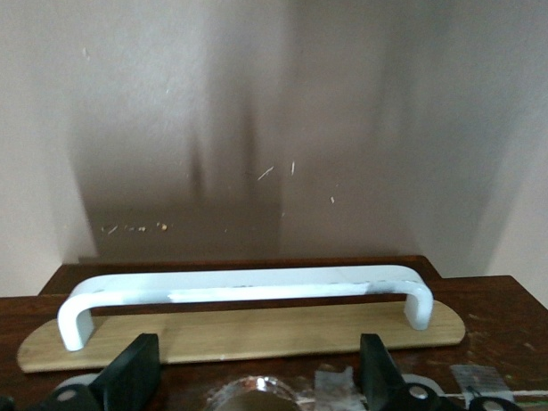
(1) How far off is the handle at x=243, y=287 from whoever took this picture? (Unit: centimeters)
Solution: 16.0 centimeters
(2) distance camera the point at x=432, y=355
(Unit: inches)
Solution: 6.9 inches
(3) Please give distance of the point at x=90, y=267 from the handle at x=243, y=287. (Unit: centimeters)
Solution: 21.4 centimeters
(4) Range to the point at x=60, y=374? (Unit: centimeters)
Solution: 16.5 centimeters
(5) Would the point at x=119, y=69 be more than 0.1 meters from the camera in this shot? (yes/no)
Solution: yes
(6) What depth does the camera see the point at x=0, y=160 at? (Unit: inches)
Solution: 10.6 inches
